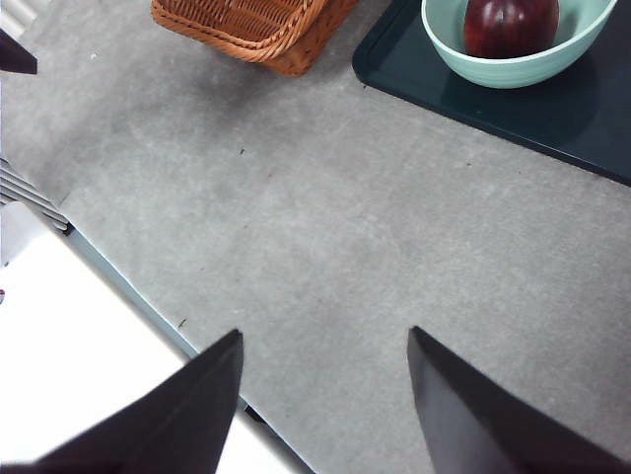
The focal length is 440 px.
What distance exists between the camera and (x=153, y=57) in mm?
504

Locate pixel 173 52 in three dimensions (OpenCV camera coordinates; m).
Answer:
(-0.166, -0.202, 0.495)

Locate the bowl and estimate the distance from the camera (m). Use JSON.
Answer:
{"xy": [552, 60], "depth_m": 0.272}

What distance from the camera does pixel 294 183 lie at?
36.6 cm

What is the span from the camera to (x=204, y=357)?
0.103 m

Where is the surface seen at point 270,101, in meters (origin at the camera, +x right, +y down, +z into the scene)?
(-0.049, -0.125, 0.412)

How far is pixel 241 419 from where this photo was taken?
30.8 cm

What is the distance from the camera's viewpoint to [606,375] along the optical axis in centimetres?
24.1

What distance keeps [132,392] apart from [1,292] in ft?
0.693

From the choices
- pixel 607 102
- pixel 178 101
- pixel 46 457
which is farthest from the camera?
pixel 178 101

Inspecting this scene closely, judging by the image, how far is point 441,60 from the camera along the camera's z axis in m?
0.358

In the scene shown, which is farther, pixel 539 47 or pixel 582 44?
pixel 539 47

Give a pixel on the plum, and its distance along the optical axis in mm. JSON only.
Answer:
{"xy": [512, 25], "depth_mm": 289}

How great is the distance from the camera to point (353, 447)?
273 millimetres

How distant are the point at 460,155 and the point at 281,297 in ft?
0.549

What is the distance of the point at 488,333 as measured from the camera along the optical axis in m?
0.270

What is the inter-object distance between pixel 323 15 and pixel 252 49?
74 mm

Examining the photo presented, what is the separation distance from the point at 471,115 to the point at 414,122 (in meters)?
0.043

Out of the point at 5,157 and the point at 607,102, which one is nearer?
the point at 607,102
